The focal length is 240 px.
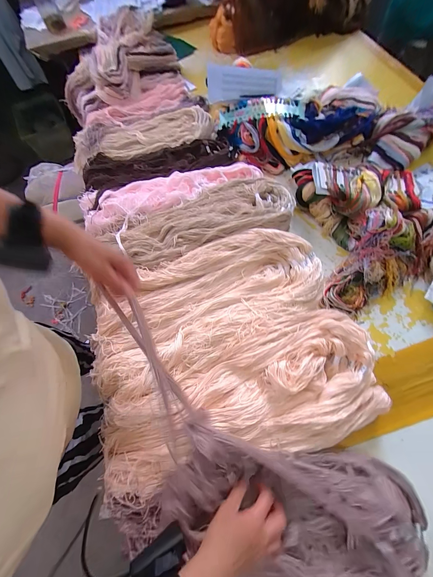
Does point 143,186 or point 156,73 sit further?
point 156,73

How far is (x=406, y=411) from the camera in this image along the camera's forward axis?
45.6cm

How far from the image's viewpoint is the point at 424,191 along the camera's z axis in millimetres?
592

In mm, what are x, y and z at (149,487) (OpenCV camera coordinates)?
(-106, 316, 374)

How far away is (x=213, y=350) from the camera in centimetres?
46.4

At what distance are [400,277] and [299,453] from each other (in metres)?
0.451

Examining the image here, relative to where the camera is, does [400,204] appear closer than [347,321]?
No

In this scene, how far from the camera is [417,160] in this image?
0.713m

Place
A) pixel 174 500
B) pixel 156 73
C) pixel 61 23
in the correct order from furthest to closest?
pixel 61 23 → pixel 156 73 → pixel 174 500

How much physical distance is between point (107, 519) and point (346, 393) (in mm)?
1155

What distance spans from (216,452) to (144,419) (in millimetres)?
133

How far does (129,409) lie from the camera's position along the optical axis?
1.346ft

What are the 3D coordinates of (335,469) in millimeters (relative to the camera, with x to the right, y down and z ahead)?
(203, 307, 399)

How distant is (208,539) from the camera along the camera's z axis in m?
0.332

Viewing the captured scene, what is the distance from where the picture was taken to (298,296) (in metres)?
0.479

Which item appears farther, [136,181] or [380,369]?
[136,181]

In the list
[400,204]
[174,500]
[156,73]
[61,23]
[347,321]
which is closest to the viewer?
[174,500]

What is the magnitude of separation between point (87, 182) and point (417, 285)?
905 mm

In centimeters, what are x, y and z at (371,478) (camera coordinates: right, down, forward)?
(25.3, 31.1, 38.5)

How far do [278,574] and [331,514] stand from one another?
0.397 feet

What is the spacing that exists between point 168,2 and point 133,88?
562 millimetres

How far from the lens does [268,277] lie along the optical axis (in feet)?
1.675

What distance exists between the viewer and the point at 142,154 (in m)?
0.714
